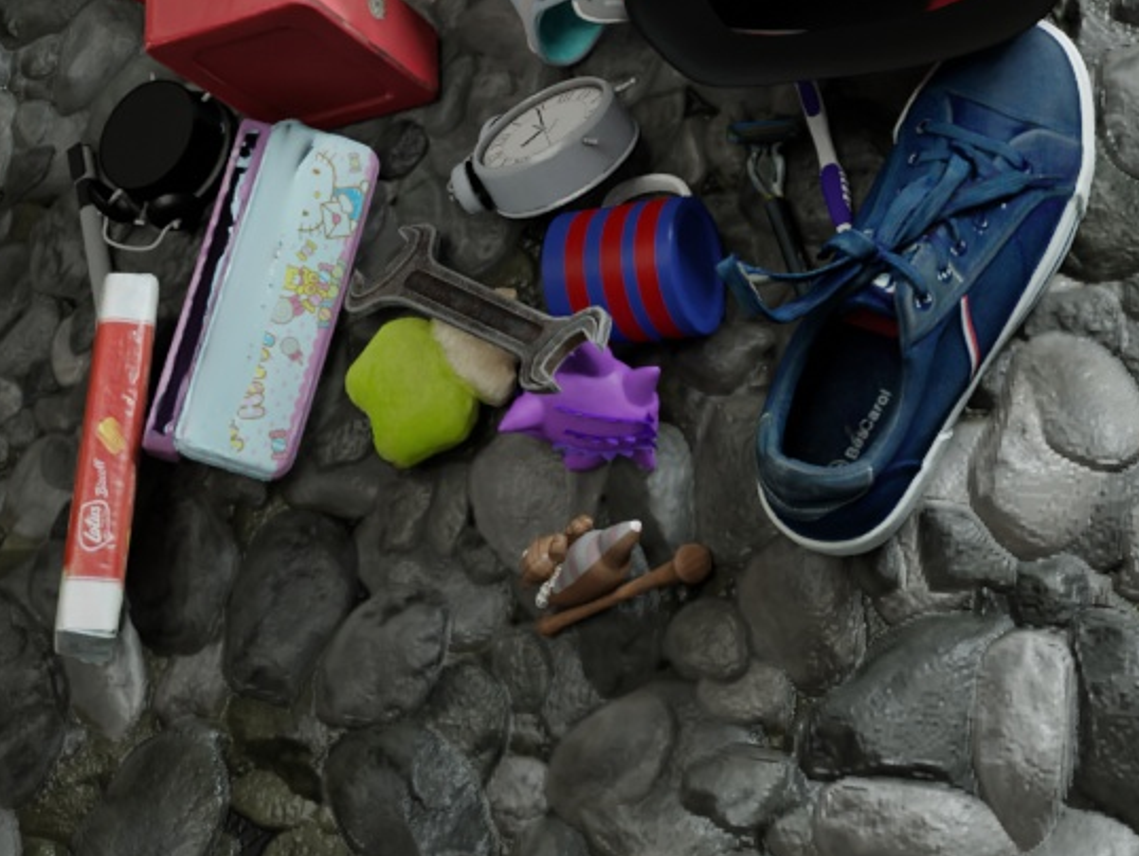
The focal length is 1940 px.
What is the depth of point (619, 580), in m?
0.988
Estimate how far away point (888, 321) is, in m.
0.879
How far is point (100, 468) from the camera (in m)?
1.153
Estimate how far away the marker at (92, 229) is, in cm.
129.4
